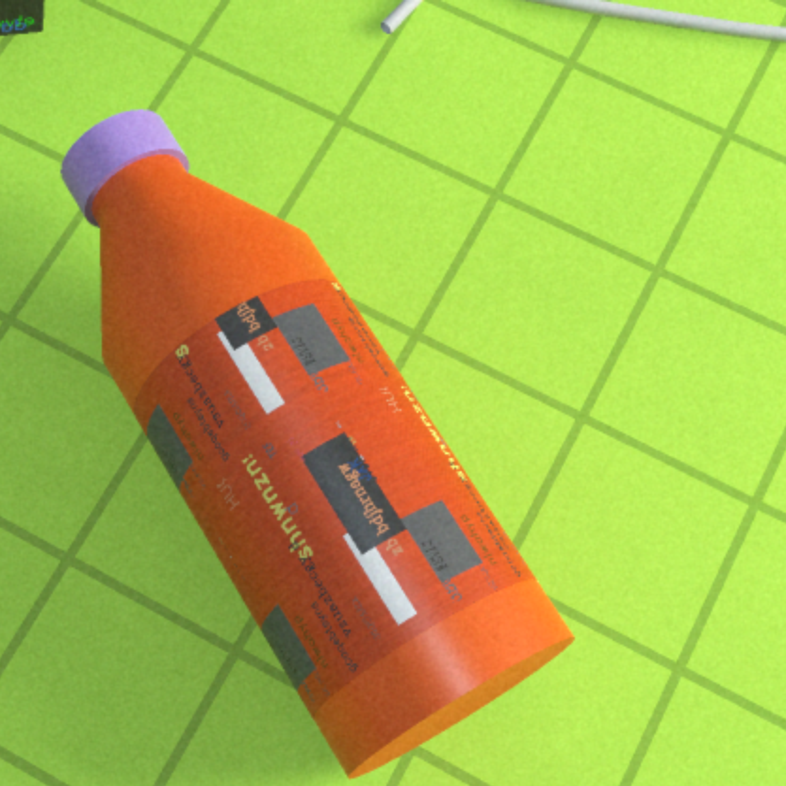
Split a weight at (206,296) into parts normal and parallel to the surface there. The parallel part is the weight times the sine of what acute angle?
10°.
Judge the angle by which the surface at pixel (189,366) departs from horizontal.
33°.
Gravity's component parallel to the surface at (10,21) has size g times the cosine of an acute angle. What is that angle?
0°.
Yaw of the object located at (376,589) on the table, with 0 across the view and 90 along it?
58°.
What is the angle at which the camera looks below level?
68°.
